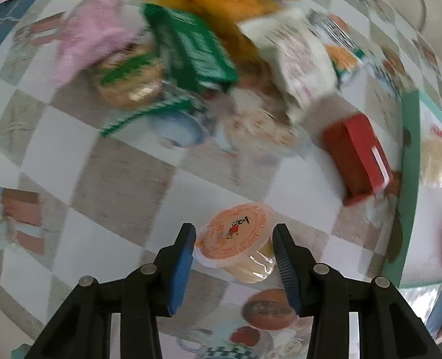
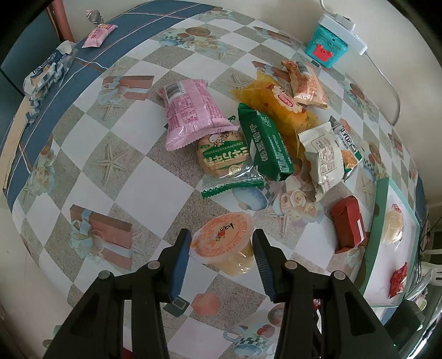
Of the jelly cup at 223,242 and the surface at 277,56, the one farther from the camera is the surface at 277,56.
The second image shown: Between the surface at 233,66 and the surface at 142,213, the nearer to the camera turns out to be the surface at 142,213.
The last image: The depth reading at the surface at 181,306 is 143 millimetres.
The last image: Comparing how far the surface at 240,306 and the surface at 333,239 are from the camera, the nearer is the surface at 240,306.
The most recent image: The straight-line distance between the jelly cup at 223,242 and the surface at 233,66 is 244 millimetres.
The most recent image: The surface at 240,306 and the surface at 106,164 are 216 millimetres apart.
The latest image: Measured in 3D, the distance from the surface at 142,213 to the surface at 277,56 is 338 millimetres.
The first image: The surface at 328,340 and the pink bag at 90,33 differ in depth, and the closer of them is the surface at 328,340.
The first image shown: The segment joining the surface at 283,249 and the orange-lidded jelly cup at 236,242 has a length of 24 millimetres.
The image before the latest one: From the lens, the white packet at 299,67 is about 130 millimetres away.
